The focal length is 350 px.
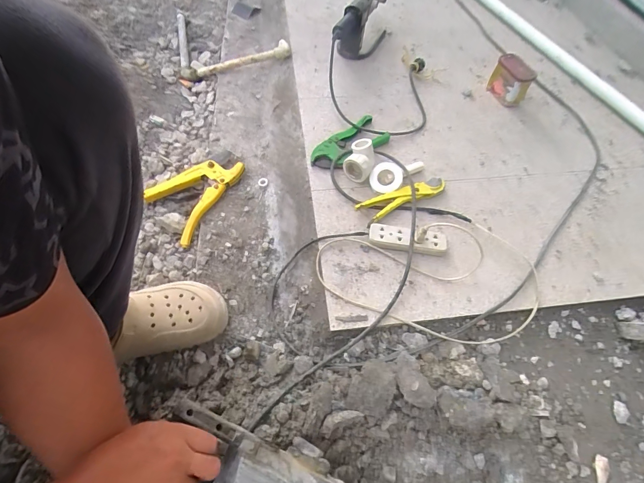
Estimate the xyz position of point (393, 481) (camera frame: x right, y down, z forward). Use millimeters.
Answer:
(104, 349, 508)

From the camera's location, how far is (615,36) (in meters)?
0.827

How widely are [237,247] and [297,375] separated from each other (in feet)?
0.914

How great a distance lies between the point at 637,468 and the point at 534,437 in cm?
15.8

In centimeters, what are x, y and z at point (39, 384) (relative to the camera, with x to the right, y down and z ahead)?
(-24.3, 12.3, 30.0)

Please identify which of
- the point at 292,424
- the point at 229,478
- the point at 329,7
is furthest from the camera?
the point at 329,7

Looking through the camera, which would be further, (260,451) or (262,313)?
(262,313)

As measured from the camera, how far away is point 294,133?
82.9cm

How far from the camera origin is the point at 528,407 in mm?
535

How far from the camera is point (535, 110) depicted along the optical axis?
33.70 inches

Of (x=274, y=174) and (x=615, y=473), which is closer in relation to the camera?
(x=615, y=473)

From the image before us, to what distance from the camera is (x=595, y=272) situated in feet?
2.108

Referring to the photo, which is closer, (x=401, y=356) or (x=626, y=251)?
(x=401, y=356)

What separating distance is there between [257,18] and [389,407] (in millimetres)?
1189

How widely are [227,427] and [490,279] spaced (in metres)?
0.500

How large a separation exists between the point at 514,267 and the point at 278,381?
47.0 cm

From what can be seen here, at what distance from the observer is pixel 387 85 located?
0.894 m

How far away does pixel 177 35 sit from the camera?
108.4 cm

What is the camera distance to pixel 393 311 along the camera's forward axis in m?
0.598

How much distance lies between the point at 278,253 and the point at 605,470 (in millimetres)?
625

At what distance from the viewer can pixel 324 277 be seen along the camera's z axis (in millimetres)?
633

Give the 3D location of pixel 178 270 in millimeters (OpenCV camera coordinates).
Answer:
(-276, 55, 669)

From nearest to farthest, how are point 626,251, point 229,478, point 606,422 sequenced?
point 229,478 → point 606,422 → point 626,251
